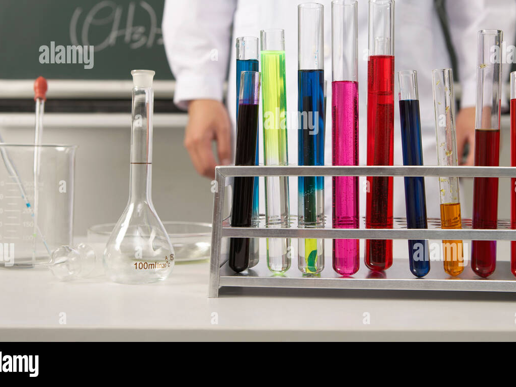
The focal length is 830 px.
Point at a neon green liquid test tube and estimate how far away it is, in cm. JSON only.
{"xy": [276, 144], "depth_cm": 60.3}
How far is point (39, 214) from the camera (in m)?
0.669
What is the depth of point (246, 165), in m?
0.592
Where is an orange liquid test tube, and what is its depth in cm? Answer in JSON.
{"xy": [446, 160], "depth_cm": 60.2}
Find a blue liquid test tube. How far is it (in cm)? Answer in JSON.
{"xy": [250, 65], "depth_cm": 62.6}
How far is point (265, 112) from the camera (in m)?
0.610
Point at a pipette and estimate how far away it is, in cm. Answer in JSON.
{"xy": [38, 142], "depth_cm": 71.7}
